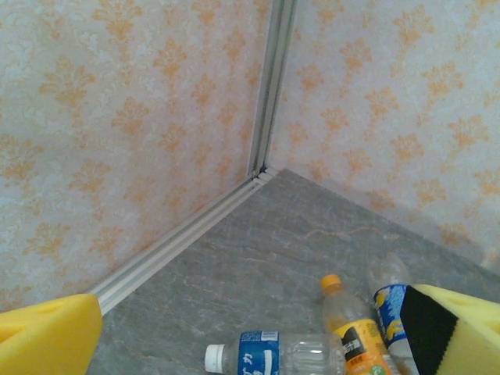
Asked to hand over the left-hand one of the two as seen in the picture, which would you give, the orange-capped bottle at 351,333 or the blue-label bottle at 274,355?
Answer:
the blue-label bottle
After a 180-degree roll of the camera about its lens axis, is the orange-capped bottle at 351,333 pictured to the left or right of the blue-label bottle at 274,355?
Answer:
left
